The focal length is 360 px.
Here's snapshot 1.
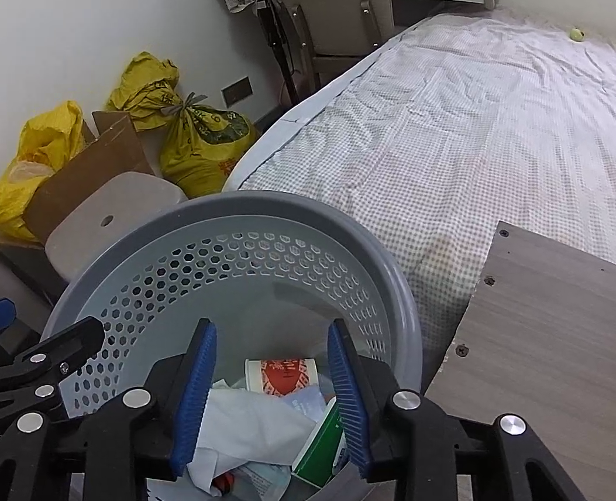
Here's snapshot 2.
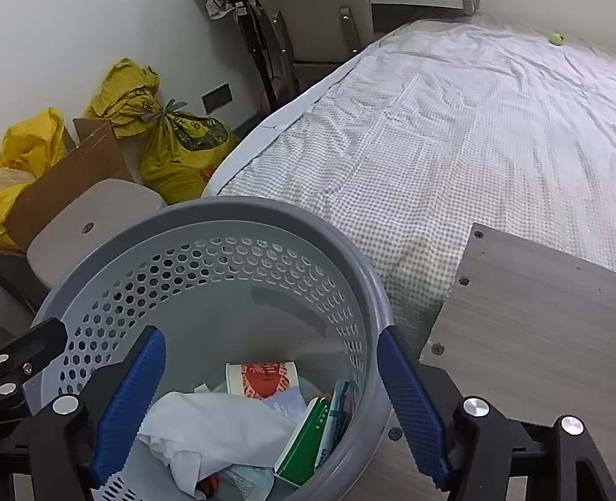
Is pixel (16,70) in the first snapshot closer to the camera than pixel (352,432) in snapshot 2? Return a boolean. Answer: False
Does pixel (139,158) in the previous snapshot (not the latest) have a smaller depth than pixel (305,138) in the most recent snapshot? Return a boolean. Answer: False
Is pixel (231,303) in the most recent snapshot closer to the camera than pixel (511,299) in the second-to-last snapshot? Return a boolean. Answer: False
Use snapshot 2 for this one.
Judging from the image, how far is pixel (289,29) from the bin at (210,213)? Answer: ~110.8 cm
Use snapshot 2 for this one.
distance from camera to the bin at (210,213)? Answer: ~29.2 cm
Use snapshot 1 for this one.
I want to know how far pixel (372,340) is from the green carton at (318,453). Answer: ~10.2 cm
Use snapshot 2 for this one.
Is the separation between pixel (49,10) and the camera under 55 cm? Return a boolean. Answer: False
